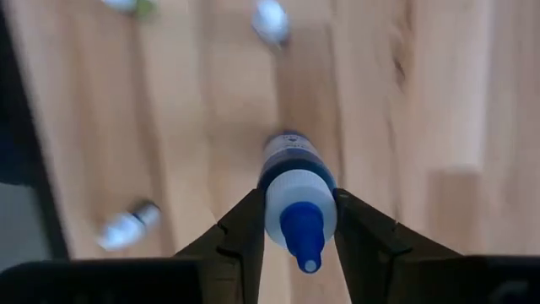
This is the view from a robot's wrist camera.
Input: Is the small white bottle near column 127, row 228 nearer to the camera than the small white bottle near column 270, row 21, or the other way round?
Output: the small white bottle near column 270, row 21
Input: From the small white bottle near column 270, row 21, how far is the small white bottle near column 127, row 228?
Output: 15.9 centimetres
